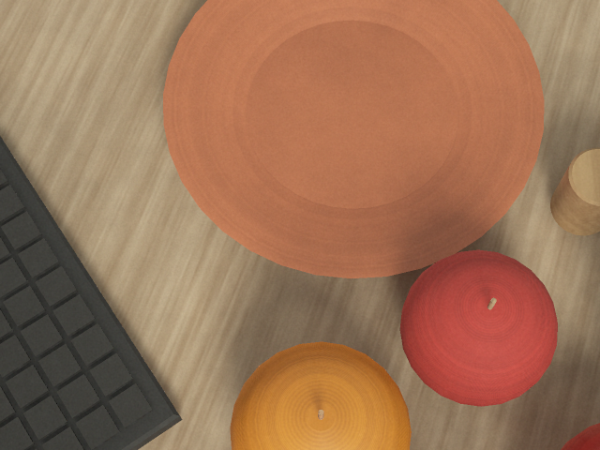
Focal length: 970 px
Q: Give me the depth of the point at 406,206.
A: Approximately 21.0 in.
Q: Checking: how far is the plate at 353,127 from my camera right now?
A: It's about 21.8 in away.
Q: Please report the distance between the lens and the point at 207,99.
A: It's about 21.8 in away.
